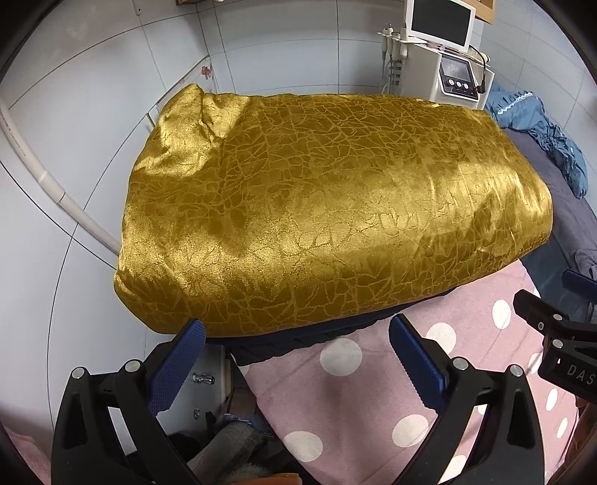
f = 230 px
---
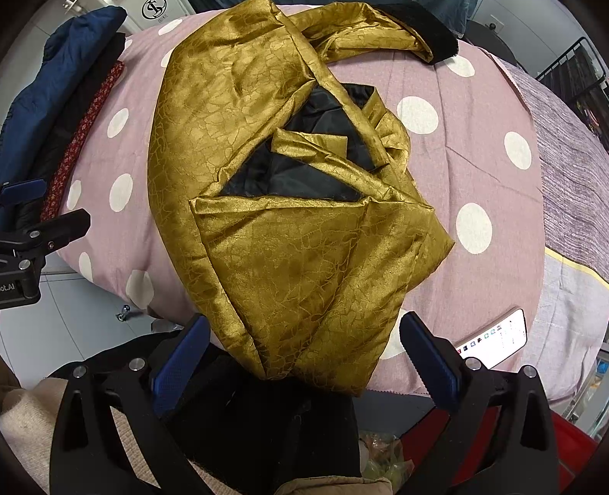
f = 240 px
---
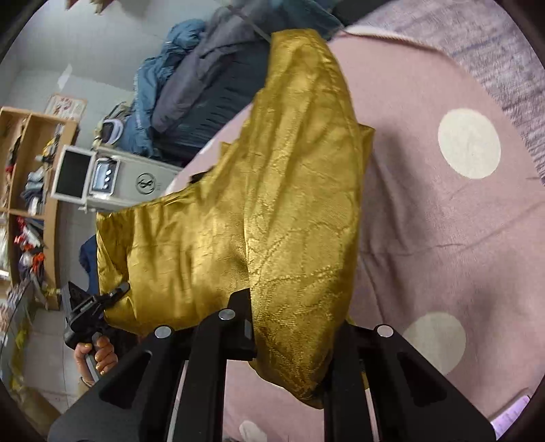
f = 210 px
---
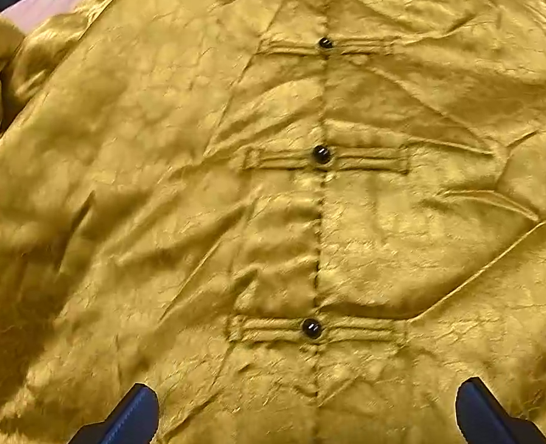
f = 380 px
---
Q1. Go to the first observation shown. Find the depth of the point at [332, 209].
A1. 13.8 cm

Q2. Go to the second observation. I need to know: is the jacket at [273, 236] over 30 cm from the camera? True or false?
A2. false

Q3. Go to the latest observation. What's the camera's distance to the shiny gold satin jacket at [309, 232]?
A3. 17.2 cm

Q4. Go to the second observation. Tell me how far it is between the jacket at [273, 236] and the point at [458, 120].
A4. 32.2 cm

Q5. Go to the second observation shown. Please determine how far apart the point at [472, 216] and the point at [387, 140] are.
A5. 15.8 cm

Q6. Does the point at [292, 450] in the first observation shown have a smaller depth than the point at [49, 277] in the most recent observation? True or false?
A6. false

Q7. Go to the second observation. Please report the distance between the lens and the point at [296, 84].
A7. 17.3 cm

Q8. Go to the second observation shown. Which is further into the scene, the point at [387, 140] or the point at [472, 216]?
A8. the point at [472, 216]

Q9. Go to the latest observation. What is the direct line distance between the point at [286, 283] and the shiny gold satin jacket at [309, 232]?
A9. 2.6 cm

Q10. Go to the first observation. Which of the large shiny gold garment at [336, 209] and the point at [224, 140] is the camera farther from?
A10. the point at [224, 140]

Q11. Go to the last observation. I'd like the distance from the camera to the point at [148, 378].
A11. 15.9 cm

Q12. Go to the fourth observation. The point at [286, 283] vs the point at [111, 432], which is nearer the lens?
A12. the point at [111, 432]

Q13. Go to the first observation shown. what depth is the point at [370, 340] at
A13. 33.5 cm

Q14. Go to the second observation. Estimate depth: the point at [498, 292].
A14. 24.2 cm

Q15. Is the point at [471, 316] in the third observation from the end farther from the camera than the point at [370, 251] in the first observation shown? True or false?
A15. true

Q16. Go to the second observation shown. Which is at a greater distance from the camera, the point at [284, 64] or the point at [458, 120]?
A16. the point at [458, 120]

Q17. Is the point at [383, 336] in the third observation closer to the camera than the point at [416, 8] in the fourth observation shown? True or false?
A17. true

